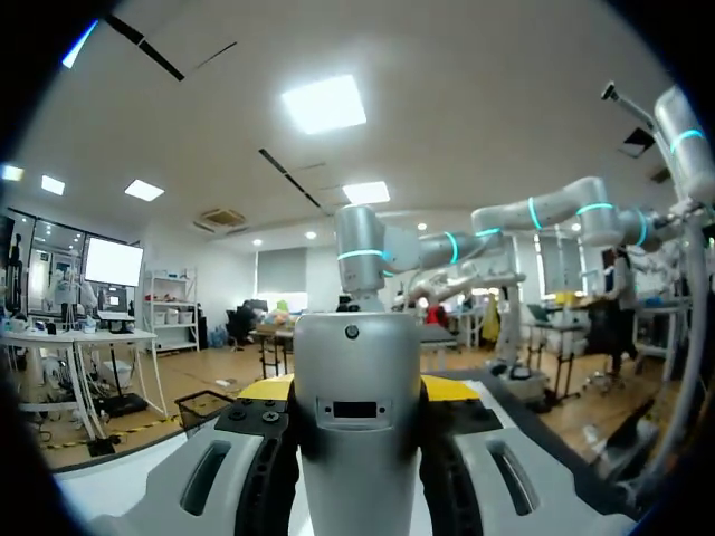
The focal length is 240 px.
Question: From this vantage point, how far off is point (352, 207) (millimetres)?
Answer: 500 mm

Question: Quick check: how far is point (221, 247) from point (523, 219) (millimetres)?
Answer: 6044 mm

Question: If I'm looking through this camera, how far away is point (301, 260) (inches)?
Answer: 223.4 in

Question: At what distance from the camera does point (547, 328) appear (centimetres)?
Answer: 164.6 cm

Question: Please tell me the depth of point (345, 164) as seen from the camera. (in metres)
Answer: 2.630 m

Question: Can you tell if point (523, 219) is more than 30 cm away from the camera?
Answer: yes

